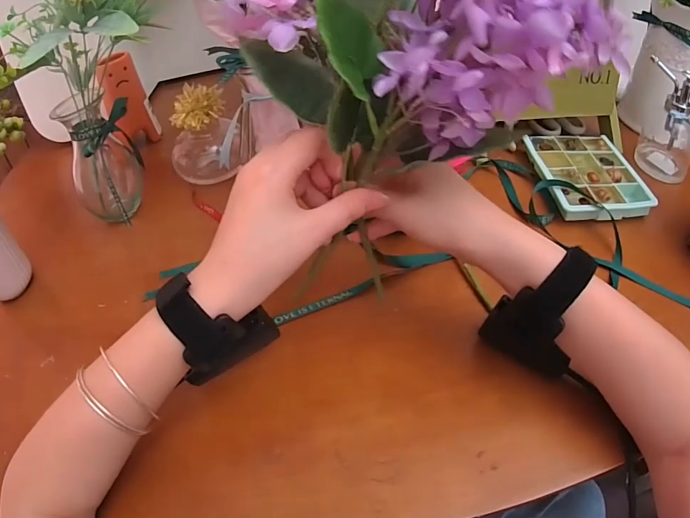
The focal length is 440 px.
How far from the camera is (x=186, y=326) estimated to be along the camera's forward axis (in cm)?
21.4

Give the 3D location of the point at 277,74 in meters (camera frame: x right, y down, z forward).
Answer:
(-0.039, -0.107, 0.237)

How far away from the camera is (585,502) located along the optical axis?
12.08 inches

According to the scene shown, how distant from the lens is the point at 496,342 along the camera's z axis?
30.1cm

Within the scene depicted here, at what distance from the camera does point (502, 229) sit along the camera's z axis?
0.786 ft

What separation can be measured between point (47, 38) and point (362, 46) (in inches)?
10.26

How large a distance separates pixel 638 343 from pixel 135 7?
0.461 meters

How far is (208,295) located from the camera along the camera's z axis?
0.720 ft

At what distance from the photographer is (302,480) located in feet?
0.813

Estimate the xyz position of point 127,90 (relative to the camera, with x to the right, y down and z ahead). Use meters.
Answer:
(-0.286, -0.221, 0.497)

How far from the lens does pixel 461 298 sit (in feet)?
1.170

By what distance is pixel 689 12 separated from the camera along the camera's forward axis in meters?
0.364

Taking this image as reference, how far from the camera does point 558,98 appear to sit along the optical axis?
0.460 m

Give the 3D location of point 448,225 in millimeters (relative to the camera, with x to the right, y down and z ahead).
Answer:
(59, -18, 245)
